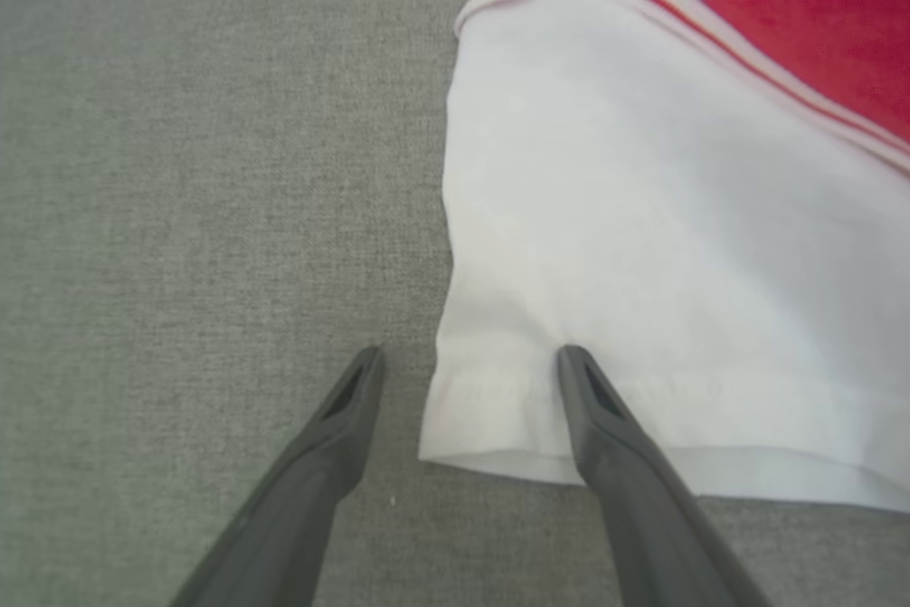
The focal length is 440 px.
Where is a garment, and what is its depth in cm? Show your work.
Position in the image: (800, 304)
Opposite edges: (726, 495), (774, 97)
Size in pixels = sqrt((774 - 726)^2 + (495 - 97)^2) = 401 px
Actual size ≈ 9.5 cm
Distance = focal length * actual size / size in pixels = 440 * 9.5 / 401 = 10.4 cm
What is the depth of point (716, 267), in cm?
10.2
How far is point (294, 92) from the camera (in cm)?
11.5
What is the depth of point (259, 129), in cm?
11.2
